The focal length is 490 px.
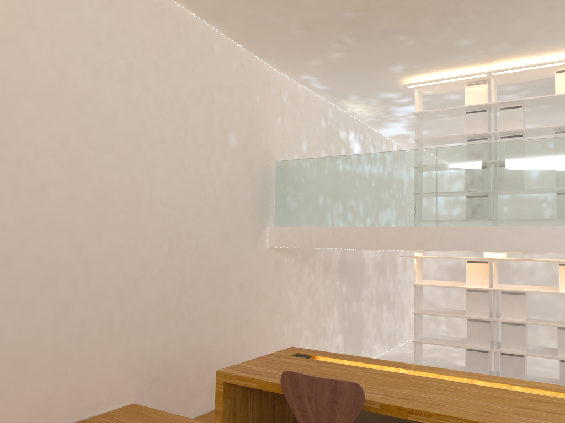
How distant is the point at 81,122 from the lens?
11.3ft

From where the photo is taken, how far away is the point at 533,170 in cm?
424

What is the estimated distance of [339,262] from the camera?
709 centimetres

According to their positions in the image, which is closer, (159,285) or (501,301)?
(159,285)

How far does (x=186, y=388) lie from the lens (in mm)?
4314

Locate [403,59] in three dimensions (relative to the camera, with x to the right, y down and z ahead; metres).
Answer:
(1.31, -1.65, 5.31)

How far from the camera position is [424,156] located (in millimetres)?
4745

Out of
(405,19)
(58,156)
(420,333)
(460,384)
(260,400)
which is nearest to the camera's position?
(460,384)

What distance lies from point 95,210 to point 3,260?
0.73 metres

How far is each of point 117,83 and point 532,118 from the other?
249 inches

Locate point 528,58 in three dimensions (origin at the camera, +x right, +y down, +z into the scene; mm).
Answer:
(2613, -1627, 5200)

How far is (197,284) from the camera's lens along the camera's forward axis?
445cm

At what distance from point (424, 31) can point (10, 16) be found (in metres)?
3.46

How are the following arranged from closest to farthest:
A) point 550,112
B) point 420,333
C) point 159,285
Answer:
point 159,285
point 420,333
point 550,112

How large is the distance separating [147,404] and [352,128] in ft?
16.8

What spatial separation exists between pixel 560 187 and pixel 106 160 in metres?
3.69

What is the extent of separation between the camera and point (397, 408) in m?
1.97

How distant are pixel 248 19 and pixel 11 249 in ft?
9.49

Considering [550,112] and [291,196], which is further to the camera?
[550,112]

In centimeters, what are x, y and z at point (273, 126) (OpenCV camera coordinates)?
(-10, -98, 563)

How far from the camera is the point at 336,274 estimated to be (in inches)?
276

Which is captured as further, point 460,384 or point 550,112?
point 550,112

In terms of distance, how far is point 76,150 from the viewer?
11.2 ft
